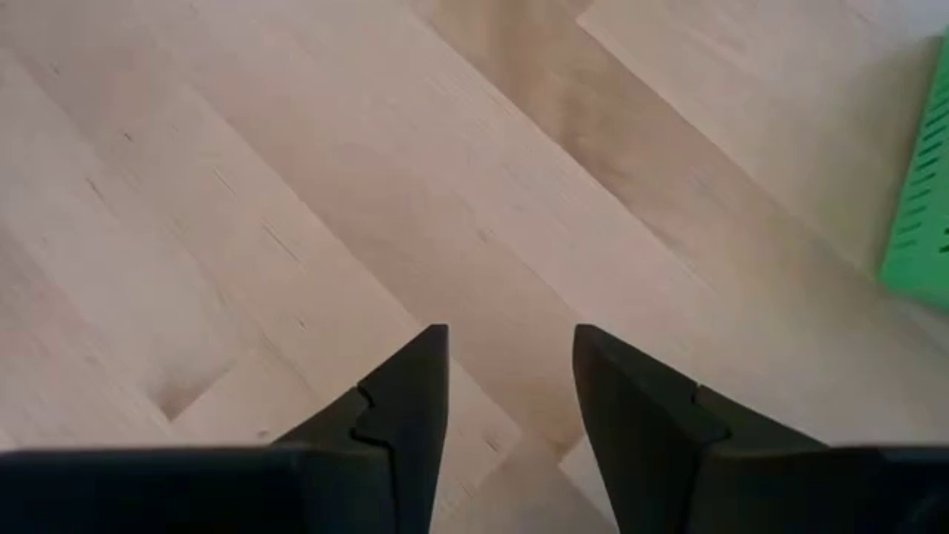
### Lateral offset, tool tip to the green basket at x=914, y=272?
right by 0.150 metres

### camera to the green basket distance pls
around 0.174 metres

